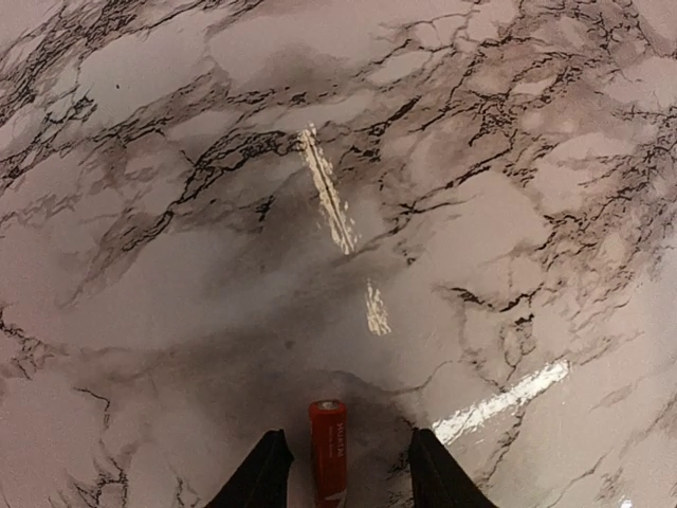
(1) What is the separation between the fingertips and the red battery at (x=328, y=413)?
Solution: About 0.015 meters.
